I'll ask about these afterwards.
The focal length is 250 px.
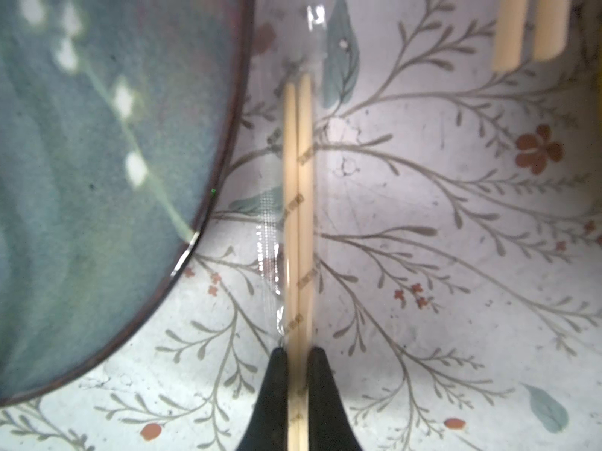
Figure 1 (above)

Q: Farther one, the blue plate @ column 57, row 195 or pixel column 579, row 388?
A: pixel column 579, row 388
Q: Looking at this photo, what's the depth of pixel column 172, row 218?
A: 6.1 centimeters
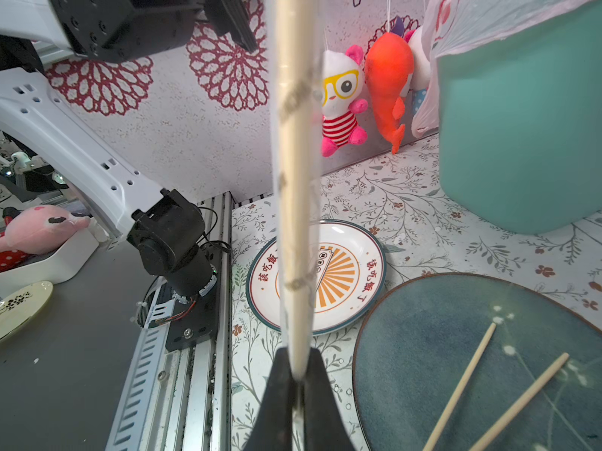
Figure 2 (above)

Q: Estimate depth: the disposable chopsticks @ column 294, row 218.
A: 5.9 centimeters
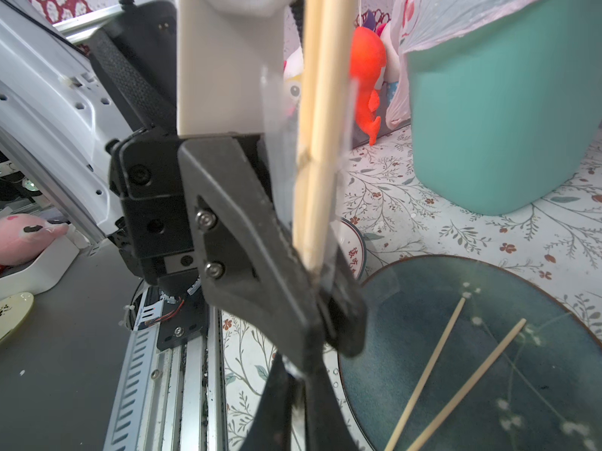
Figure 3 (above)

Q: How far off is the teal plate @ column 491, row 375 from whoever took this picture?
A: 22.8 centimeters
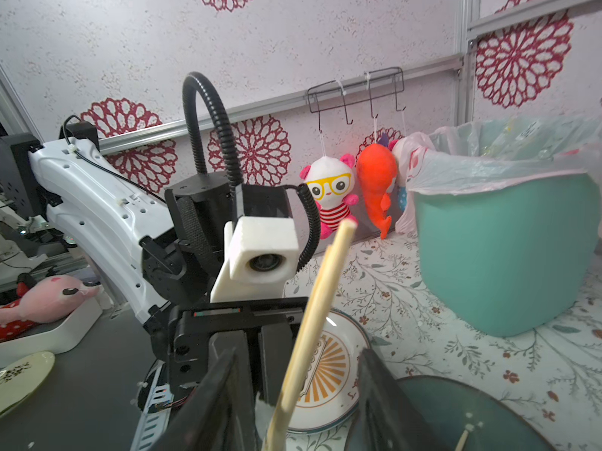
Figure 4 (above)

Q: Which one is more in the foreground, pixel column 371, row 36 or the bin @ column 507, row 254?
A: the bin @ column 507, row 254
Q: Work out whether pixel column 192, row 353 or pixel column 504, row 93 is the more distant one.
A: pixel column 504, row 93
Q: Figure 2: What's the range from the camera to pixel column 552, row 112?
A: 24.5 centimeters
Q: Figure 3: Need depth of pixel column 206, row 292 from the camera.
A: 10.6 centimeters
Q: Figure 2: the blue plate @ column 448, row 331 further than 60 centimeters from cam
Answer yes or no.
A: no
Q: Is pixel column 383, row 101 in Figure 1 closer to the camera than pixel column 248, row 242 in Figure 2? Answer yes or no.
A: yes
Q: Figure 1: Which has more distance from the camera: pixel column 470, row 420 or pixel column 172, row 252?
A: pixel column 470, row 420
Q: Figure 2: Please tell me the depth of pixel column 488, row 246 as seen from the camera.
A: 34.0 centimeters
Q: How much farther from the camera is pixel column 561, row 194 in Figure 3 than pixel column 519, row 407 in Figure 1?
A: 26.2 centimeters
